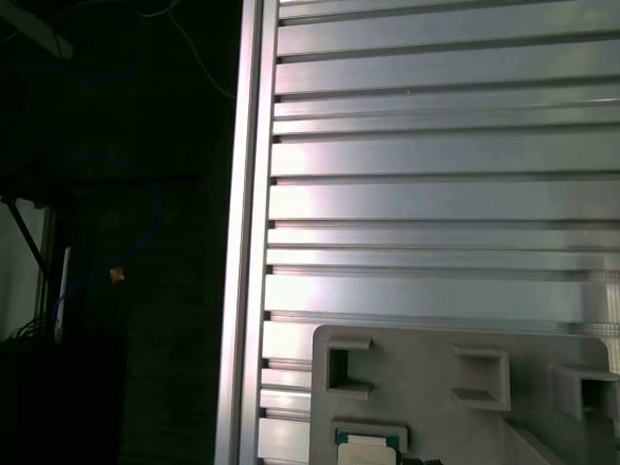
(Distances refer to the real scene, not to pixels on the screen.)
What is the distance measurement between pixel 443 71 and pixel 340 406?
290mm

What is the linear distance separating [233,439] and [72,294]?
4.051 ft

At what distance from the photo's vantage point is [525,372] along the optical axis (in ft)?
1.065

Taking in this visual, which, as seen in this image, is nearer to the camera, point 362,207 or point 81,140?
point 362,207

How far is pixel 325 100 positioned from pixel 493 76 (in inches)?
5.58

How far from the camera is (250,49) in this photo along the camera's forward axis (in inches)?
14.50

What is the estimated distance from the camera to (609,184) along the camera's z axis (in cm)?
33.7

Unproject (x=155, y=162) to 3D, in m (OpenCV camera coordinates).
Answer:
(-0.518, -0.236, 1.394)

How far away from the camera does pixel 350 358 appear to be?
0.341m

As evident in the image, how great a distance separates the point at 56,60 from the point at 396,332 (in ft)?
5.256

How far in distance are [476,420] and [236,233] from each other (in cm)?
24.9

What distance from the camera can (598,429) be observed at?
0.311 metres

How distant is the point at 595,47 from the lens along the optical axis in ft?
1.138

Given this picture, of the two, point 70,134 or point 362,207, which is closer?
point 362,207

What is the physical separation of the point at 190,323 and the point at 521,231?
3.772 feet

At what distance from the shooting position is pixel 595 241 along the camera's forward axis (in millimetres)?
335

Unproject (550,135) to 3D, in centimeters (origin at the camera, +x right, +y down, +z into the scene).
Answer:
(20.0, -8.0, 34.7)

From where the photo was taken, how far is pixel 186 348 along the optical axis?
4.294ft

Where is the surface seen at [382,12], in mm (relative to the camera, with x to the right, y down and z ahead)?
(62, -189, 357)

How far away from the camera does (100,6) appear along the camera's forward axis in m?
1.431
